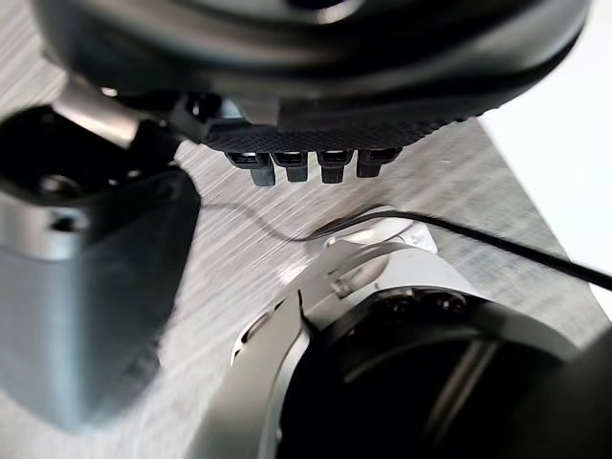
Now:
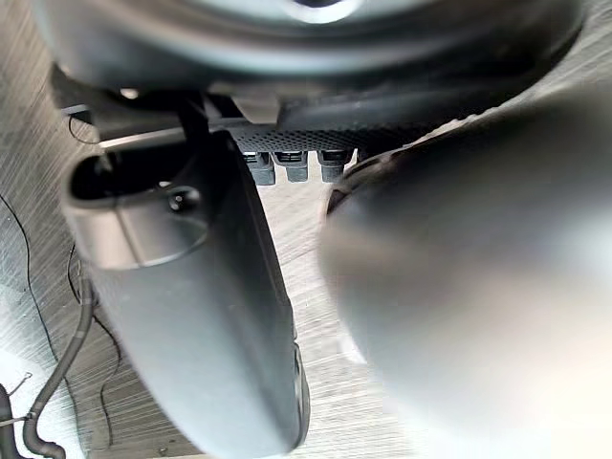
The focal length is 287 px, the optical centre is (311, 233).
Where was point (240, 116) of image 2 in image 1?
on the gripper
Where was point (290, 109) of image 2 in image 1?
on the gripper
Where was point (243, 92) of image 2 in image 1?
on the gripper
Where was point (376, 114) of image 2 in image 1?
on the gripper
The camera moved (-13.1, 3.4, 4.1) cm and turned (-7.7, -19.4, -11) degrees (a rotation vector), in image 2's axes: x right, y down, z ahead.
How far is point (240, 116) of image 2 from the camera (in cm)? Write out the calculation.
Match in image 1: it moves with the camera, so can't triangulate
Depth by eye ~ 7.2 cm
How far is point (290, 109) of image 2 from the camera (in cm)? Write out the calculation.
Match in image 1: it moves with the camera, so can't triangulate
Depth by eye ~ 6.3 cm
